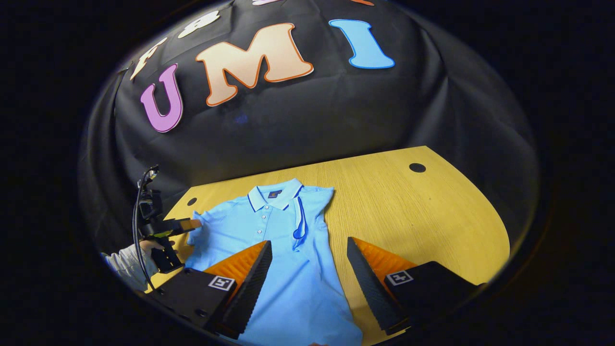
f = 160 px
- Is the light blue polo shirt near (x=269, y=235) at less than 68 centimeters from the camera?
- Yes
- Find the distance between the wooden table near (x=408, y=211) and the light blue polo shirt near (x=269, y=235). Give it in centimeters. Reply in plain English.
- Somewhere around 31.5 centimeters.
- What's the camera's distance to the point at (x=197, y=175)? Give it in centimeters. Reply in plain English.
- The depth is 54.5 centimeters.
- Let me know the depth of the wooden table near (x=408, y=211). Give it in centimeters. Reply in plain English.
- It's about 27.7 centimeters away.
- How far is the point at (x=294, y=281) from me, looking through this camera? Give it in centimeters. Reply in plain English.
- That's 20.9 centimeters.
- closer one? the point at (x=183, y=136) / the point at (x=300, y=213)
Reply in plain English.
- Closer: the point at (x=300, y=213)
